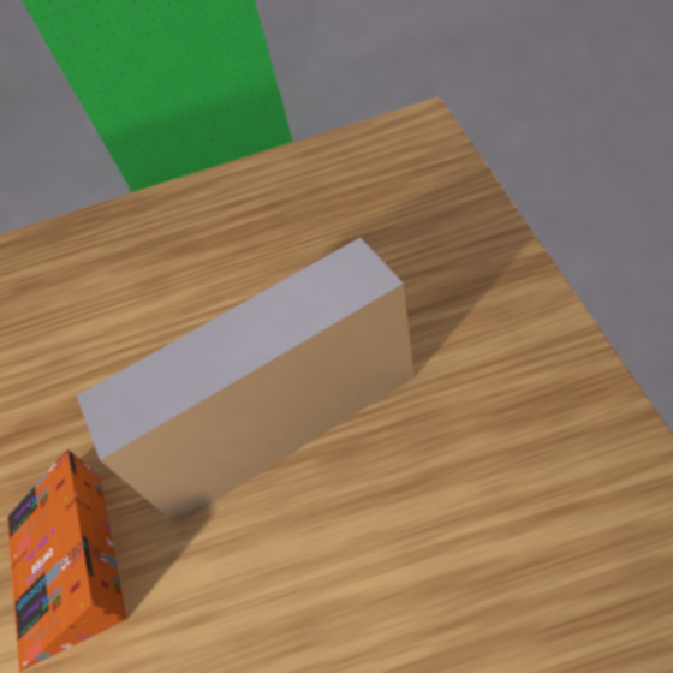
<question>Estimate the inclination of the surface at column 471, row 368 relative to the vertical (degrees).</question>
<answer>90</answer>
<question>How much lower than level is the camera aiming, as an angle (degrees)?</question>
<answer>54</answer>
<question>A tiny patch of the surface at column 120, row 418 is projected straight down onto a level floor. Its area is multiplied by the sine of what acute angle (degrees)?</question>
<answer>90</answer>
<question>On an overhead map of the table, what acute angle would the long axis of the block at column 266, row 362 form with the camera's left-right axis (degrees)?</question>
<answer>31</answer>
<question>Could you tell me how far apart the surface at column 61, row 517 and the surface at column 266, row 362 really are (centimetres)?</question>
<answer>13.2</answer>
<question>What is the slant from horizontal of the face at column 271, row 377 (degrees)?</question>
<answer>90</answer>
